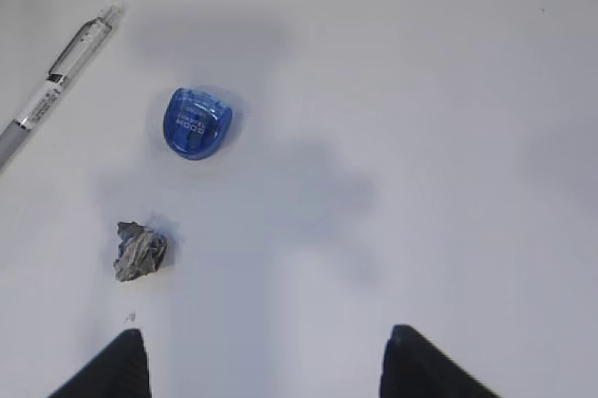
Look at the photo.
Before I do anything, I need to know how wide the blue pencil sharpener is. Report lengths in cm. Round it. Don't use digits. -> four centimetres
Range to the blue pencil sharpener in cm? Round it. Don't use digits. -> thirty-one centimetres
